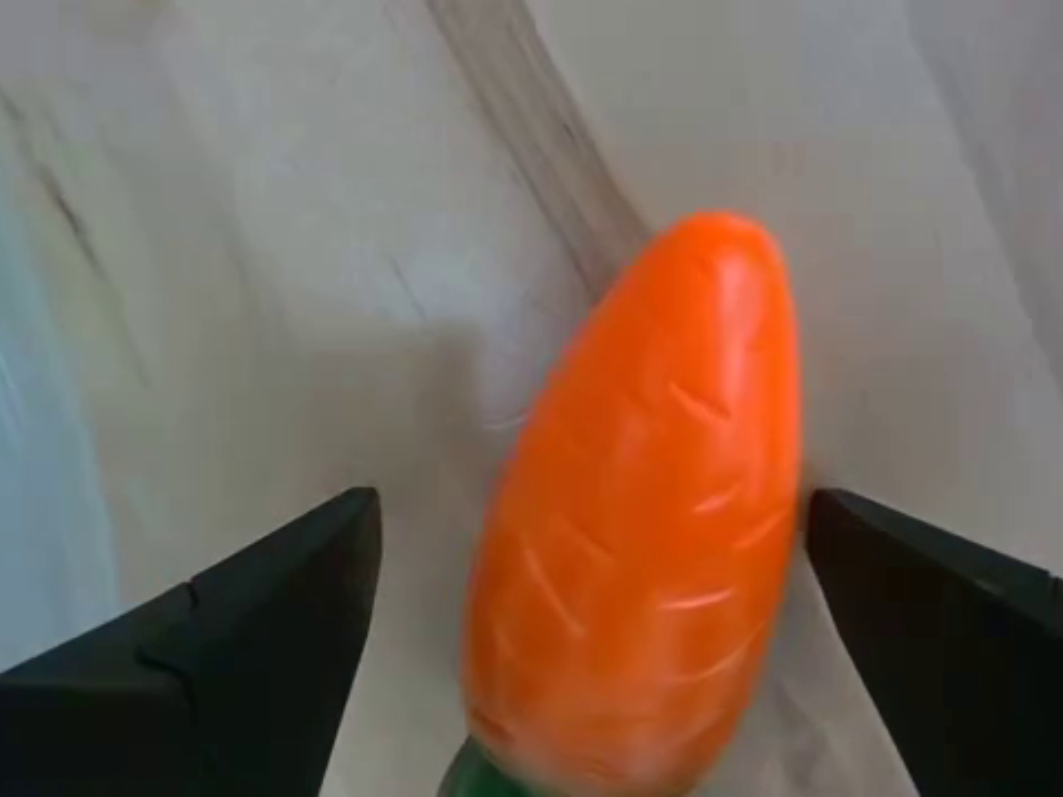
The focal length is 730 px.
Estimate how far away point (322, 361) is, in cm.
11.2
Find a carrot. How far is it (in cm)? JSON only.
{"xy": [638, 521], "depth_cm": 8.8}
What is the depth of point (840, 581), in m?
0.10
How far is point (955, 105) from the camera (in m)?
0.10
